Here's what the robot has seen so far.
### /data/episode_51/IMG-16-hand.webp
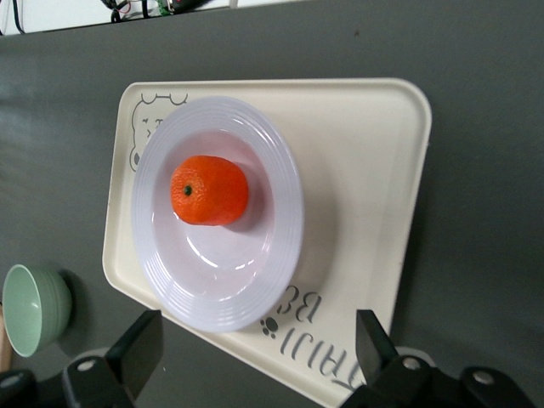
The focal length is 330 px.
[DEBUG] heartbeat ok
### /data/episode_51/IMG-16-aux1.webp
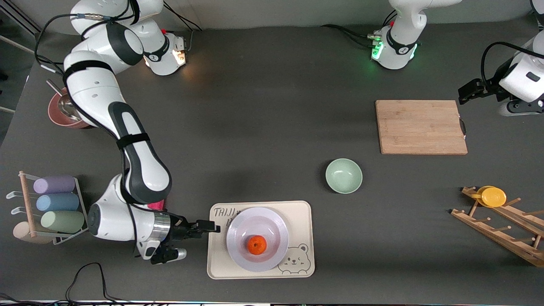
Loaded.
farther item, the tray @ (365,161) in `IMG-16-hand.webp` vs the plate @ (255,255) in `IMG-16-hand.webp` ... plate
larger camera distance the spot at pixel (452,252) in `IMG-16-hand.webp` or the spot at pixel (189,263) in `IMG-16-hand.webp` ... spot at pixel (189,263) in `IMG-16-hand.webp`
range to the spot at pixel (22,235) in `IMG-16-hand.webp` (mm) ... 616
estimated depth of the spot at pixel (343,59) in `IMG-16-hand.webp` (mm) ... 277
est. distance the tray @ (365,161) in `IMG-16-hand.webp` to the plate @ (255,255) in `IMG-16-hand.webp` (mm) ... 137
